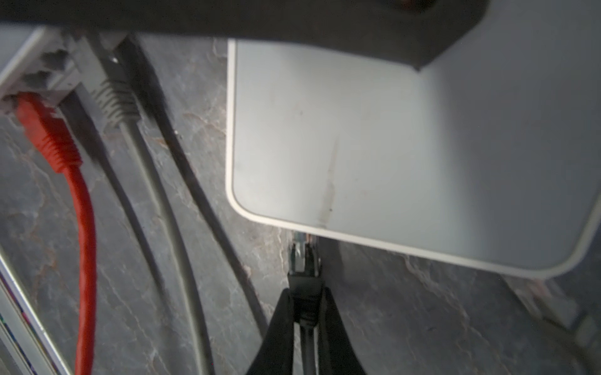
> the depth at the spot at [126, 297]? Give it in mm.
127 mm
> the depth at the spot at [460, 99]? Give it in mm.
72 mm
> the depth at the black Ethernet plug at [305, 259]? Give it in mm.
90 mm
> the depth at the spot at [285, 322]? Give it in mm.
71 mm
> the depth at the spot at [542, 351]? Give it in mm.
84 mm
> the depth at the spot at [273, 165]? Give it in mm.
88 mm
